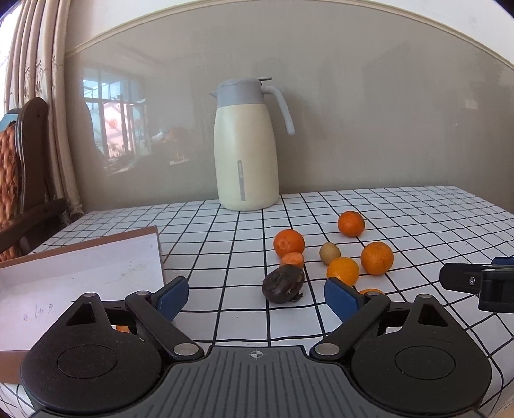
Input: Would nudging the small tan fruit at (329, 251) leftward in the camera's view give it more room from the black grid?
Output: no
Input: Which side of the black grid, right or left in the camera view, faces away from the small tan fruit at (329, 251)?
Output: left
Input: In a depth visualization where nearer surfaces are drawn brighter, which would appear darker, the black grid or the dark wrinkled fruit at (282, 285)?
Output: the black grid
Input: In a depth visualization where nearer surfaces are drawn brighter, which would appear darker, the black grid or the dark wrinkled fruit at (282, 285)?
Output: the black grid
